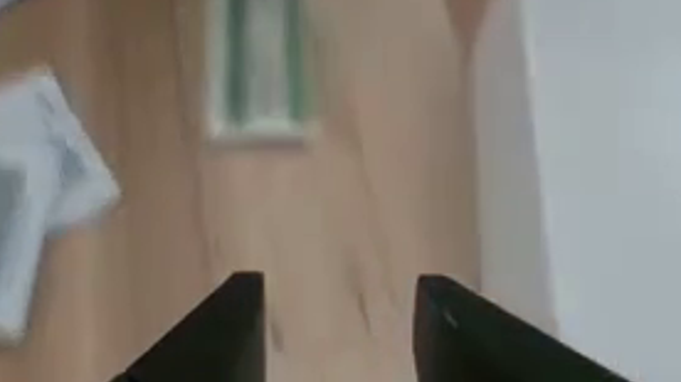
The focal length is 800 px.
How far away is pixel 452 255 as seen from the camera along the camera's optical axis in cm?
24.3

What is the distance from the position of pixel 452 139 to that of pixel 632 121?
62 mm

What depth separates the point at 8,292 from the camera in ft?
0.700

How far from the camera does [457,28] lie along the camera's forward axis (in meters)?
0.284

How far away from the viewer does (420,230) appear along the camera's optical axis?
245 millimetres

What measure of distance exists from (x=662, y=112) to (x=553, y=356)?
0.215 m

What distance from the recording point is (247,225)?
235 millimetres

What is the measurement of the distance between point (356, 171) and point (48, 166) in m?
0.092

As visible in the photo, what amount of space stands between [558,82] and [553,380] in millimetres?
211

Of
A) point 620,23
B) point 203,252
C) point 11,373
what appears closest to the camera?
point 11,373

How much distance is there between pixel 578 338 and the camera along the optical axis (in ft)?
0.768

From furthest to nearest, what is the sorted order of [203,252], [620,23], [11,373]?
[620,23], [203,252], [11,373]

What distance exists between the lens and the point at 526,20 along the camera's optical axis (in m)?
0.214

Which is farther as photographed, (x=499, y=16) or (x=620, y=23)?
(x=620, y=23)

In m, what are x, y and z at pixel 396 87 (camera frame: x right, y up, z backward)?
(0.018, 0.034, -0.267)

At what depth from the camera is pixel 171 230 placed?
0.756ft

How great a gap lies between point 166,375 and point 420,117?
19.7 centimetres

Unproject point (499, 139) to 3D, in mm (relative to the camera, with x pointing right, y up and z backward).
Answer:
(44, 15, -232)

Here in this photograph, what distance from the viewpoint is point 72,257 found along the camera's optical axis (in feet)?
0.727

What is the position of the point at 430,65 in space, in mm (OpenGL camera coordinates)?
(30, 42, -274)

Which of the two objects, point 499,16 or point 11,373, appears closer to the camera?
point 11,373
